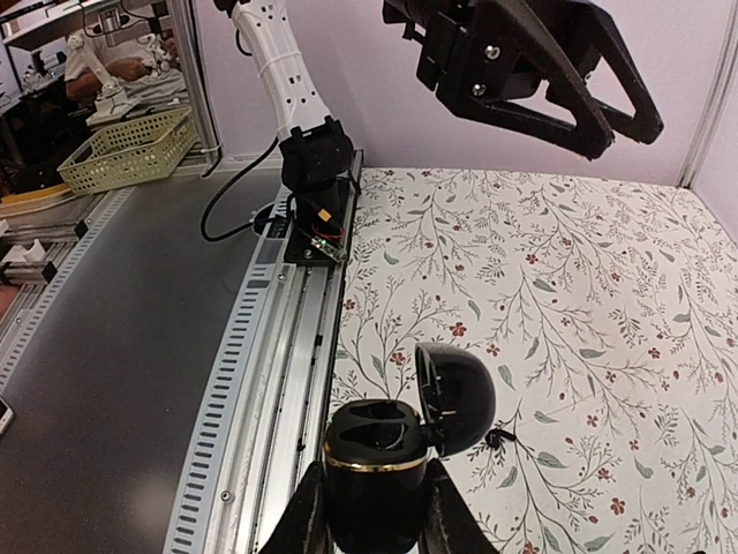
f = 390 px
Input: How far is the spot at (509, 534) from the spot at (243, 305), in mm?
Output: The distance is about 382 millimeters.
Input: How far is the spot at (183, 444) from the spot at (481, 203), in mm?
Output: The distance is about 523 millimeters.
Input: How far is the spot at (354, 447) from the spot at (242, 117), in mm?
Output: The distance is about 731 millimeters.
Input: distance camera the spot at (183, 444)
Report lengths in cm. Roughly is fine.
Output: The camera is 34 centimeters from the spot at (183, 444).
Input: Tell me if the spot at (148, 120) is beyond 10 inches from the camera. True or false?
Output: true
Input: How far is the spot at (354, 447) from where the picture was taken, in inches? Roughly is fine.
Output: 3 inches, roughly.
